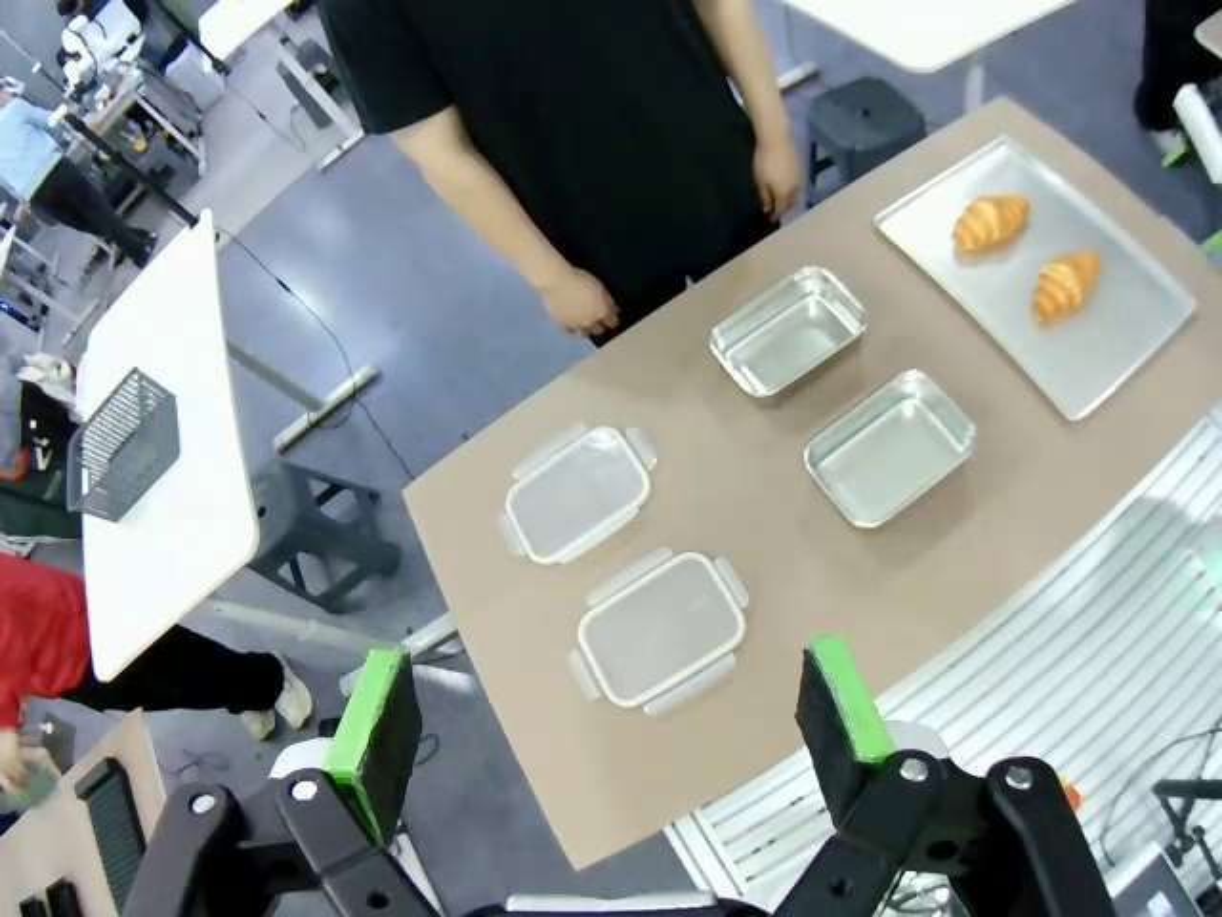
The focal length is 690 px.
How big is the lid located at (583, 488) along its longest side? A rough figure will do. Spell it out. Twenty-two centimetres
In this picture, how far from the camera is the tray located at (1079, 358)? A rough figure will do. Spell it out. Seventy-five centimetres
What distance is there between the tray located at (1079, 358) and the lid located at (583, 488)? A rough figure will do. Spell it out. Sixty-eight centimetres
